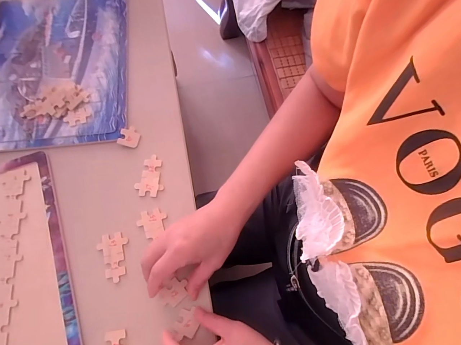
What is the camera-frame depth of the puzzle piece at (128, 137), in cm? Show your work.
Edge pixels: (117, 140), (140, 140)
Actual span parallel to the image plane ≈ 3.3 cm
Apparent span = 140 − 117 = 23 px
Focal length ≈ 290 px
Distance = focal length × actual span ÷ apparent span = 290 × 3.3 ÷ 23 = 41.6 cm
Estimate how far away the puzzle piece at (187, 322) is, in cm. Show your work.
Edge pixels: (181, 309), (181, 341)
Actual span parallel to the image plane ≈ 3.7 cm
Apparent span = 341 − 309 = 32 px
Distance = focal length × actual span ÷ apparent span = 290 × 3.7 ÷ 32 = 33.5 cm
